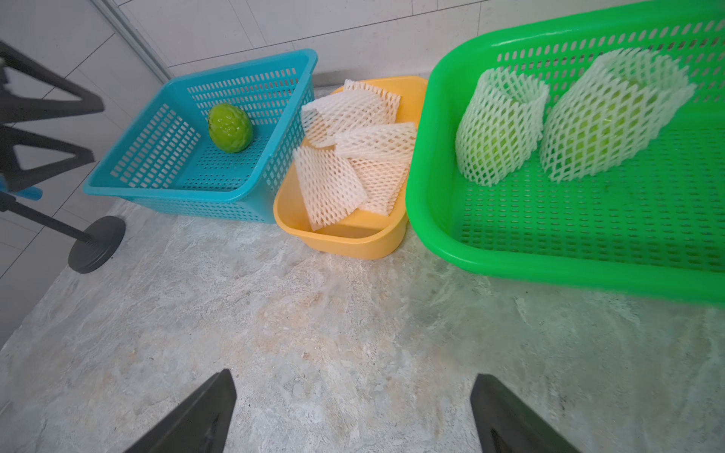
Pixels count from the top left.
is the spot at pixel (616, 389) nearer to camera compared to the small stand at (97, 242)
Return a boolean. True
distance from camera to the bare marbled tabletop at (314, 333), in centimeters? Its depth is about 29.2 centimeters.
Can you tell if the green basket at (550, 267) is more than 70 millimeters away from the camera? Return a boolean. True
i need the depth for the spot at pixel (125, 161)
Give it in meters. 0.442 meters from the camera.
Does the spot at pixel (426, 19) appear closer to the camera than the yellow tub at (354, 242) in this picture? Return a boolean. False
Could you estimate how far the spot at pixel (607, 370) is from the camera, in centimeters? Estimated at 20.5 centimeters.
